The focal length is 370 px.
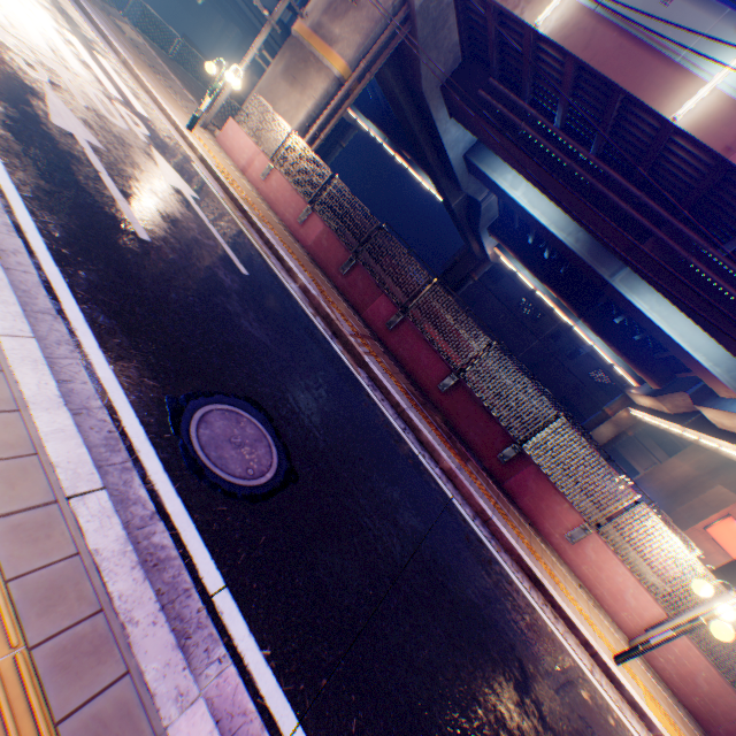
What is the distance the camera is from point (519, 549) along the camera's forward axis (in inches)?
285

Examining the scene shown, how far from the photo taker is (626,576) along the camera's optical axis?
321 inches

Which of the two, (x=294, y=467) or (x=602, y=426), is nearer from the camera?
(x=294, y=467)

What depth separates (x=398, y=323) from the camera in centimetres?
1045

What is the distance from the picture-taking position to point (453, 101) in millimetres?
15961

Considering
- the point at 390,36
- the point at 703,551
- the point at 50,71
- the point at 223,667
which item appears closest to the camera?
the point at 223,667

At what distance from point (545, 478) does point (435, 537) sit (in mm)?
4579

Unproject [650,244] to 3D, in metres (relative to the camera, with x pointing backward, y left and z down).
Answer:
(-12.68, -9.73, -4.26)

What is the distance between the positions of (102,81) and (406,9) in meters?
9.98

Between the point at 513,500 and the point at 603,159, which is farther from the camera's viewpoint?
the point at 603,159

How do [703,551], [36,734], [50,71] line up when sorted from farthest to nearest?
[703,551] > [50,71] > [36,734]

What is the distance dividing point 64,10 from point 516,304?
48.9 m

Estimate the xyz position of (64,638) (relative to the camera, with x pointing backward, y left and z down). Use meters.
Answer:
(-1.83, 1.51, 1.35)

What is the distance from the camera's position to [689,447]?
103 feet

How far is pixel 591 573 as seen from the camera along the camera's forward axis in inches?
332

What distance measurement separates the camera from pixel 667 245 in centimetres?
1222

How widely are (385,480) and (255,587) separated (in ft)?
9.85

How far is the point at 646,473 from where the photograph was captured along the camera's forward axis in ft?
107

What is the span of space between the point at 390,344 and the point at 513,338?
43538 millimetres

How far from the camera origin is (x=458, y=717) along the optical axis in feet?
11.7

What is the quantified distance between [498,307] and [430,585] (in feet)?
164

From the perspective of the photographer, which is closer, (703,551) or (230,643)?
(230,643)

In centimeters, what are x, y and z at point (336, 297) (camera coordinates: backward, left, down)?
(-1059, 91, -203)
